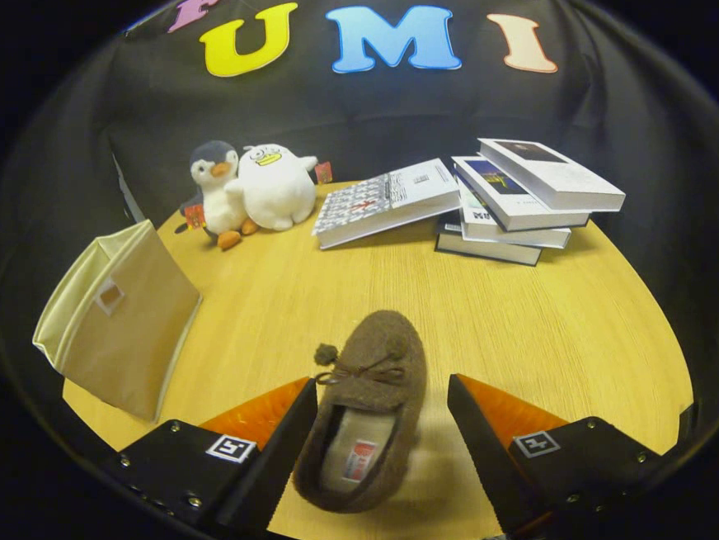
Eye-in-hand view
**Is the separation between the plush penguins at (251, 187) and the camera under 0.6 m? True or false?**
True

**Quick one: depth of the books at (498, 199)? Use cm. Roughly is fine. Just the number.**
34

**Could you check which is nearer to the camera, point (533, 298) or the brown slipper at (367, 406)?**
brown slipper at (367, 406)

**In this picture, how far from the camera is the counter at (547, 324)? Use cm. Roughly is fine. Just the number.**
28

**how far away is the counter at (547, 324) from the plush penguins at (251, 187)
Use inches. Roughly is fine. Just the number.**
22

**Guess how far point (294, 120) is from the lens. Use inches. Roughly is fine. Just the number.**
26

